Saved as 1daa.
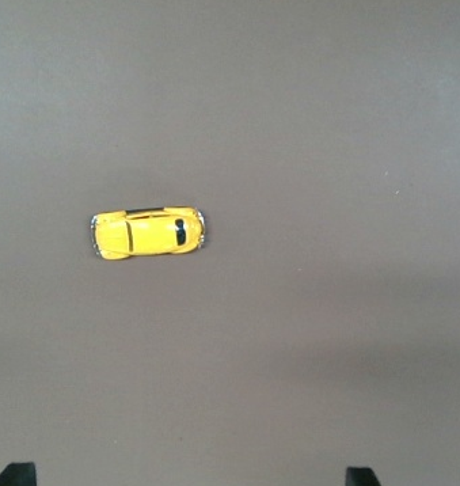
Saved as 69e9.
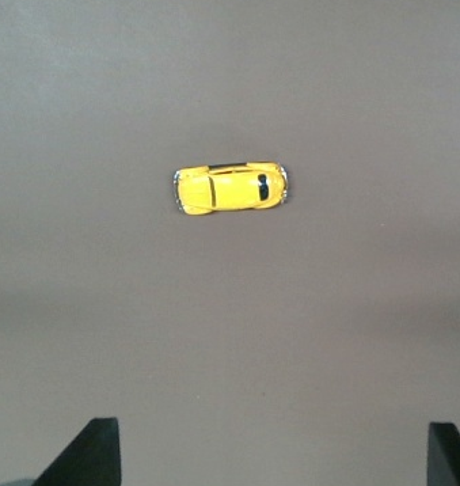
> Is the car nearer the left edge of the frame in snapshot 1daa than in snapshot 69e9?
yes
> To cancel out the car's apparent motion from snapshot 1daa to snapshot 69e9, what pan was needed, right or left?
right
